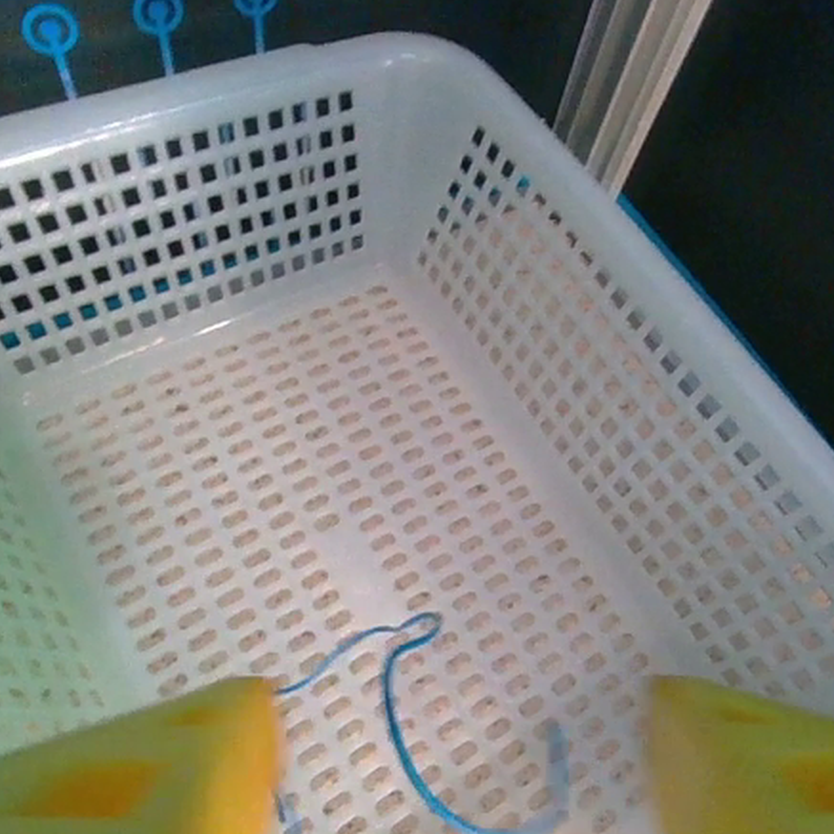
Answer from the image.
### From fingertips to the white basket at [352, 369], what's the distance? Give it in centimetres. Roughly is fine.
about 27 cm

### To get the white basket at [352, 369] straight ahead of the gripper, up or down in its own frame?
down

